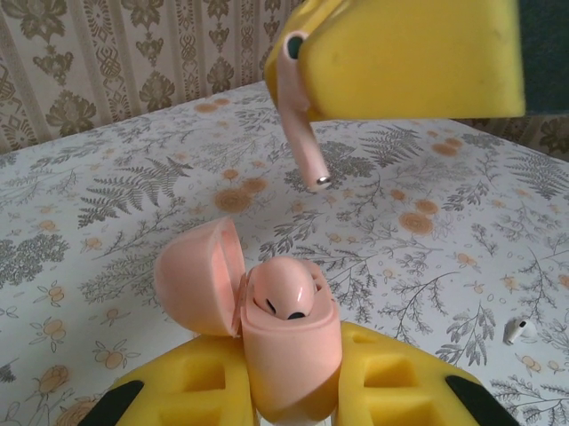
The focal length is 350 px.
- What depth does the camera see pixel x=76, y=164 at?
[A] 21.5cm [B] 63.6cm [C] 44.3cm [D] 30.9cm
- C
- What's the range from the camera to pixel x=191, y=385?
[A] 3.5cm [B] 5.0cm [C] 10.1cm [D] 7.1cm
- D
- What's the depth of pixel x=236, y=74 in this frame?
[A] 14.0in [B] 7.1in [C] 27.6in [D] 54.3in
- C
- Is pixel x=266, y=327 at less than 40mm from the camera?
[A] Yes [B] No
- B
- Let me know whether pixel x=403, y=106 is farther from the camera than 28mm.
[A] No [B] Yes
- B
